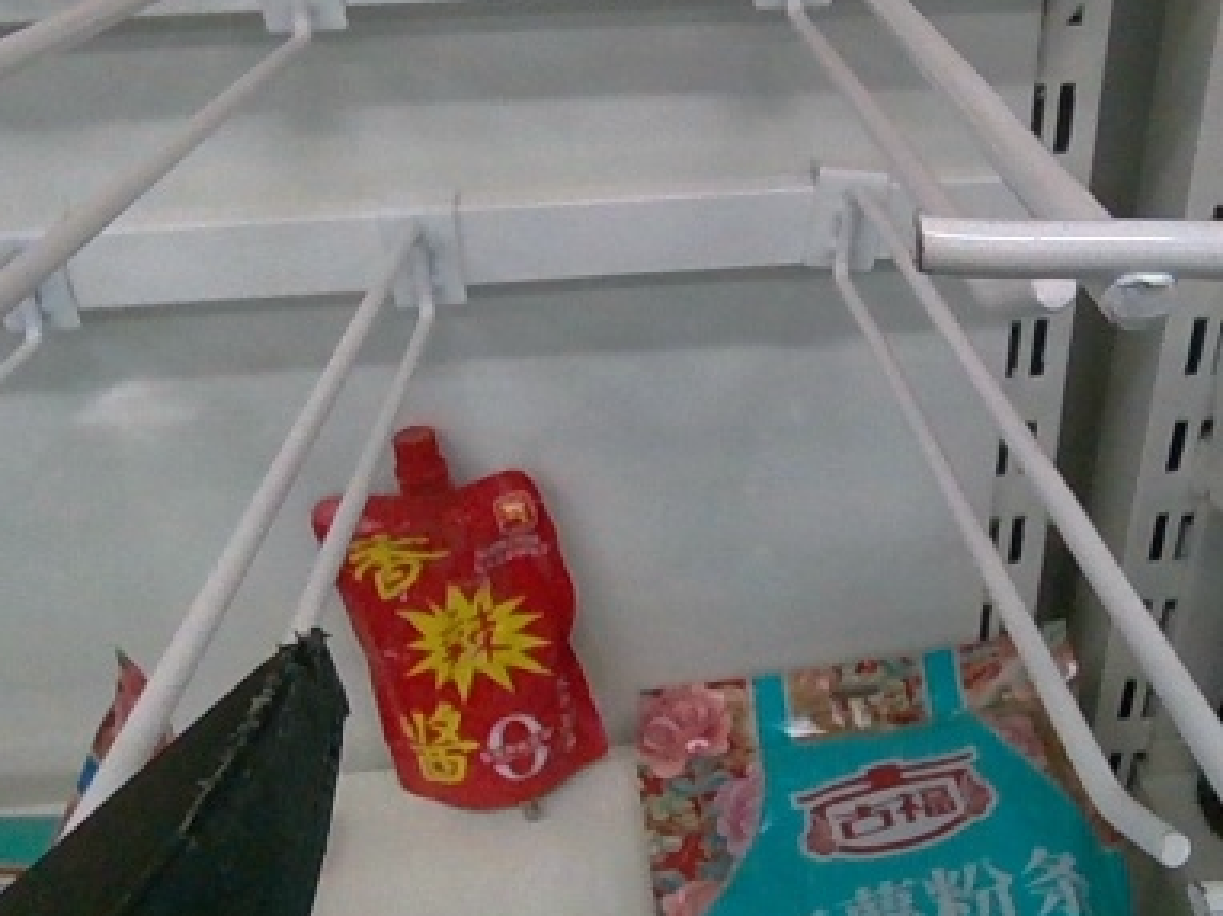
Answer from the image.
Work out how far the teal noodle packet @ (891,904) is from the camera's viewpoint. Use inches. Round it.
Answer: 18
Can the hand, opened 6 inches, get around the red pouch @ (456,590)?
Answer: Yes
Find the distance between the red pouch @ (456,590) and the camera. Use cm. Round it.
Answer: 53
